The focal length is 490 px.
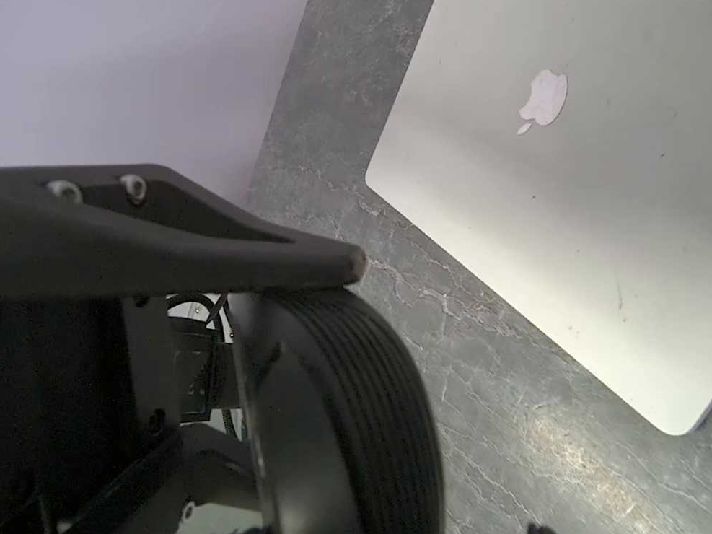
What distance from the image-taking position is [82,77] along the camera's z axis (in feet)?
1.92

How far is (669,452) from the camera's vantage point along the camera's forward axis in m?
0.20

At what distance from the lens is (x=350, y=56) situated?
1.632 ft

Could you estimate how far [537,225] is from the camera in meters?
0.27

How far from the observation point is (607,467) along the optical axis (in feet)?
0.74

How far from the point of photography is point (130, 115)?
61.8 centimetres

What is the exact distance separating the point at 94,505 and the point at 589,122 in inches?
10.33

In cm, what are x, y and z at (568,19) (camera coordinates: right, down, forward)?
(12.3, -13.2, 27.4)

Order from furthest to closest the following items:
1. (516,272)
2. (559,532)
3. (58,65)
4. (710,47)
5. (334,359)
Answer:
(58,65)
(516,272)
(559,532)
(710,47)
(334,359)

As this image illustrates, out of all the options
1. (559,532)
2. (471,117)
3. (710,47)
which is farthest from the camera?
(471,117)

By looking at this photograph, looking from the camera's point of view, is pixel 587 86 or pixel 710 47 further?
pixel 587 86

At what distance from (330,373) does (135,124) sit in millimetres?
625

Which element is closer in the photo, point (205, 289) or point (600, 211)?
point (205, 289)

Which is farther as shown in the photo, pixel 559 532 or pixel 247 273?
pixel 559 532

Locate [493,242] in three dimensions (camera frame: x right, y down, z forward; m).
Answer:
(0.086, -0.014, 0.292)

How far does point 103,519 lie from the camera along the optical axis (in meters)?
0.13

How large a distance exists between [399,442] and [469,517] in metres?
0.24

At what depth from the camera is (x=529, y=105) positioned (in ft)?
0.94

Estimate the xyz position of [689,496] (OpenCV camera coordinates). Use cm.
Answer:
(14.4, 9.2, 19.5)

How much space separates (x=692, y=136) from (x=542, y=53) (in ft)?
0.36

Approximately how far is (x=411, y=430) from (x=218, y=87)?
24.56 inches

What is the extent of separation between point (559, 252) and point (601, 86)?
0.274 ft

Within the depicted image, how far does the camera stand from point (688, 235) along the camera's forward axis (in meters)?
0.20
